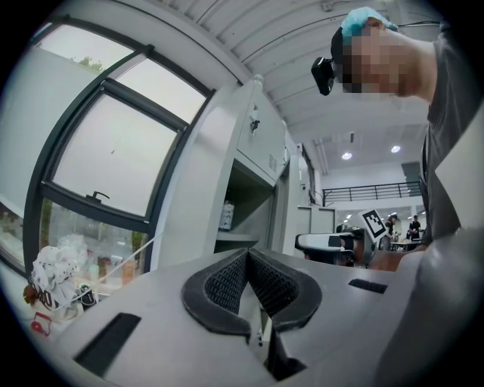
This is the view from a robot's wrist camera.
The depth of the point at [328, 133] is 1.37 meters.
The estimated distance from the point at [303, 191] to the point at [222, 273] is 0.91 meters.
Taking depth into account, the point at [170, 112] and the point at [300, 131] are 1.79 meters apart.
The camera is separated from the point at [303, 191] by 0.85 meters.
Of the point at [170, 112] and the point at [243, 214], the more remote from the camera is the point at [170, 112].
